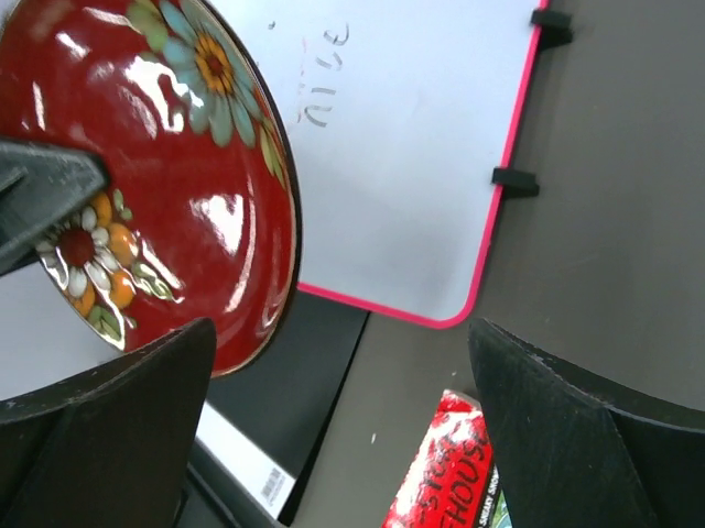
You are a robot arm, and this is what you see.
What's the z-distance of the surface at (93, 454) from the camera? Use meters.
0.077 m
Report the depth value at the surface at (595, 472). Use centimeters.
7.3 cm
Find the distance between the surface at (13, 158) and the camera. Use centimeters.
17.7 cm
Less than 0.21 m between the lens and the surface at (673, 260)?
no
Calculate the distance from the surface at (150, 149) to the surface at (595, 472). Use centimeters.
16.8 cm
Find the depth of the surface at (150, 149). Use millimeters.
162 mm
